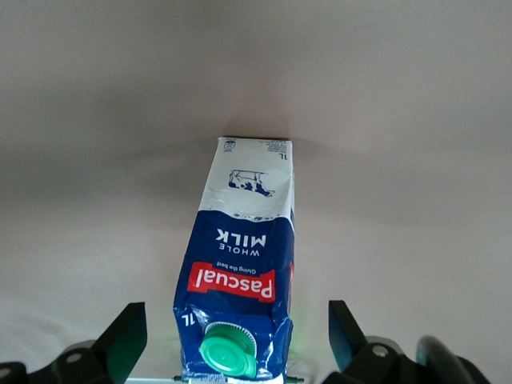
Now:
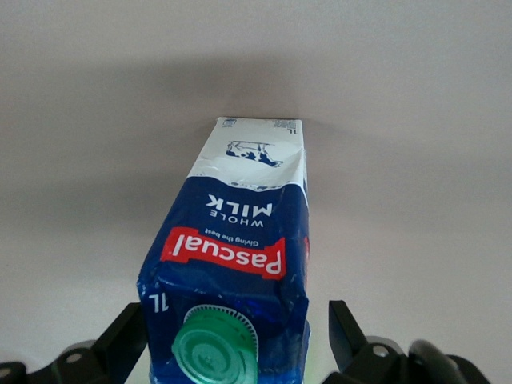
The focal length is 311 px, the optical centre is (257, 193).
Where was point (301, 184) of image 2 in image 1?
[288, 215]
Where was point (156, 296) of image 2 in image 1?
[186, 316]
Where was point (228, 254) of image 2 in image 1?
[234, 283]
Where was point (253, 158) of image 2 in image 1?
[250, 188]
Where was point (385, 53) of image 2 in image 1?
[364, 86]
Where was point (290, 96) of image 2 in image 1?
[281, 120]
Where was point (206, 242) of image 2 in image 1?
[219, 274]
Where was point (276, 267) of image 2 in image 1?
[268, 292]
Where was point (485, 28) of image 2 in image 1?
[450, 69]
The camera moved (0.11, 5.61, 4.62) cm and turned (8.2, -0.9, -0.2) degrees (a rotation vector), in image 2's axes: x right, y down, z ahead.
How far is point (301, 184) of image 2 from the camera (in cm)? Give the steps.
Same point in image 1: (288, 215)
Lens distortion: small
Without the rotation = (288, 215) rotated by (-8.2, 0.9, 0.2) degrees = (293, 261)
Disparity in y = 261 - 184 = 77 px
Pixels from centre = 261 - 193 = 68 px
Depth = (focal length * move down - pixels from centre * move ahead) / disparity = (311 * 5.61 - 68 * 4.62) / 77 = (1744.71 - 314.16) / 77 = 1430.55 / 77 = 18.6 cm
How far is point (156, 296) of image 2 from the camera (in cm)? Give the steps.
Same point in image 1: (186, 316)
Lens distortion: small
Without the rotation = (186, 316) rotated by (-8.2, 0.9, 0.2) degrees = (186, 370)
Disparity in y = 370 - 296 = 74 px
Pixels from centre = 370 - 193 = 177 px
Depth = (focal length * move down - pixels from centre * move ahead) / disparity = (311 * 5.61 - 177 * 4.62) / 74 = (1744.71 - 817.74) / 74 = 926.97 / 74 = 12.5 cm
